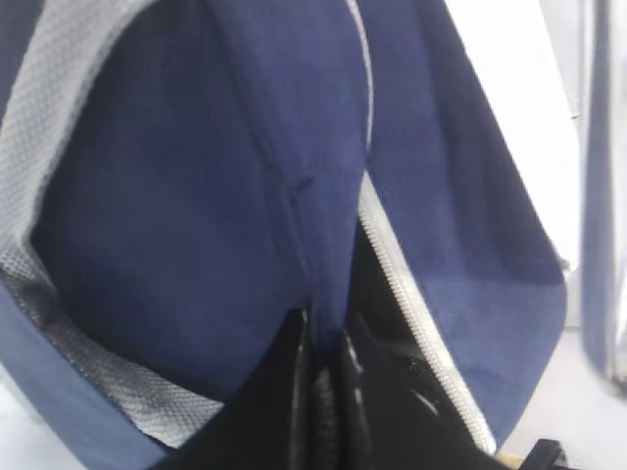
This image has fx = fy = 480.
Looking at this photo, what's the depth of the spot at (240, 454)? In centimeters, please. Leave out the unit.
6.3
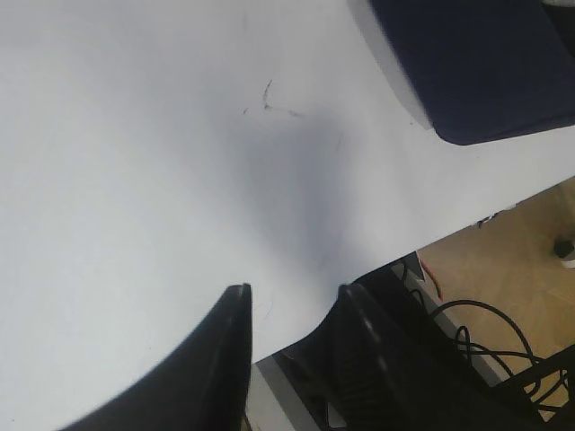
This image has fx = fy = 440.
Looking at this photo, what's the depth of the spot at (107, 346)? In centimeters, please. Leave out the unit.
30.2
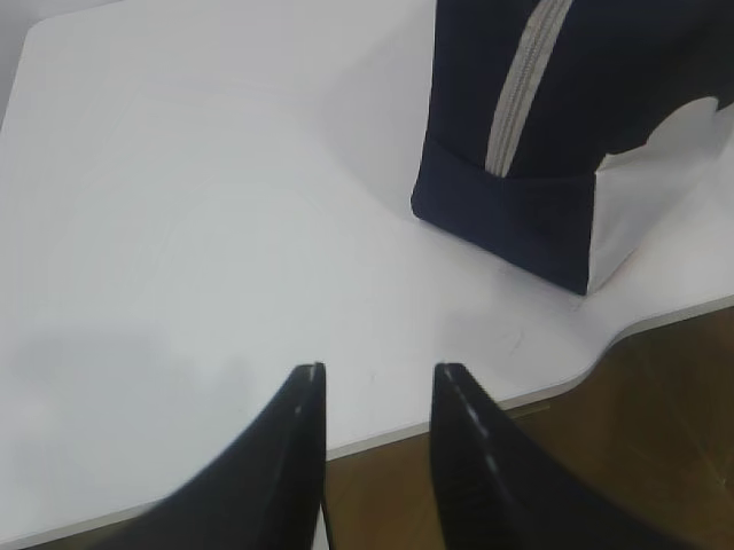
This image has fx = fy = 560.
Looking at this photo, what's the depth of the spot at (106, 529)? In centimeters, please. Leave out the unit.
32.7
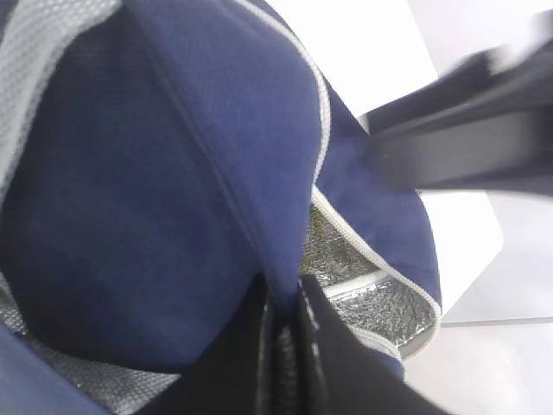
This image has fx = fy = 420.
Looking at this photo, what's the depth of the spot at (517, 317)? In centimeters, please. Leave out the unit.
87.2
